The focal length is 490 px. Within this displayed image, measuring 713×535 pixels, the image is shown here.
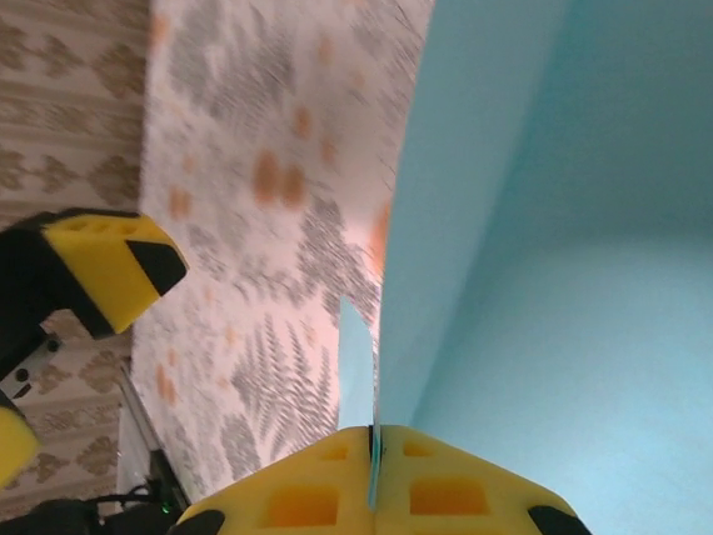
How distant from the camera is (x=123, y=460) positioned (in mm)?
724

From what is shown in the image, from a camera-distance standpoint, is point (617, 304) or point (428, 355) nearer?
point (617, 304)

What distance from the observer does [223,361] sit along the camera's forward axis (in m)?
0.403

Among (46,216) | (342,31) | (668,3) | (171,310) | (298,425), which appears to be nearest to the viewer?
(668,3)

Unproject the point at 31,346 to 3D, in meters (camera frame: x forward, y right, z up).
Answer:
(0.225, -0.148, -0.036)

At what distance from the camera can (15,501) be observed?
703mm

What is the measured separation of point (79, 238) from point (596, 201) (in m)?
0.200

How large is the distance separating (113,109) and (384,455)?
697 millimetres

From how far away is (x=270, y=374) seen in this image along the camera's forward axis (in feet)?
1.086

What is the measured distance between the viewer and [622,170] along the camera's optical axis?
141 mm

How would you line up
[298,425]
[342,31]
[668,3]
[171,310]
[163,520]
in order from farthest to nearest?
[171,310] → [163,520] → [298,425] → [342,31] → [668,3]

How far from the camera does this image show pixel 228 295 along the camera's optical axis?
392 mm

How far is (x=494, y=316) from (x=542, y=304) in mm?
19

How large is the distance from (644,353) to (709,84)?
0.243ft

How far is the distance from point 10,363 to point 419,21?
0.233 meters

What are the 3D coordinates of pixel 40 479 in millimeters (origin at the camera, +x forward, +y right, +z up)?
(716, -459, -309)

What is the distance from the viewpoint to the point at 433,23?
0.201 m

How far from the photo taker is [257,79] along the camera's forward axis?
13.69 inches

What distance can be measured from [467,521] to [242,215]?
33.3cm

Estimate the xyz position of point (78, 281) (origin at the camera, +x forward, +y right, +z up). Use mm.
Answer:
(220, -124, -6)

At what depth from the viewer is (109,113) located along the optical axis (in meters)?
0.644

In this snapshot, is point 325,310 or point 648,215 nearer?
point 648,215

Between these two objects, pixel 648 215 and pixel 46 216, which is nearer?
pixel 648 215
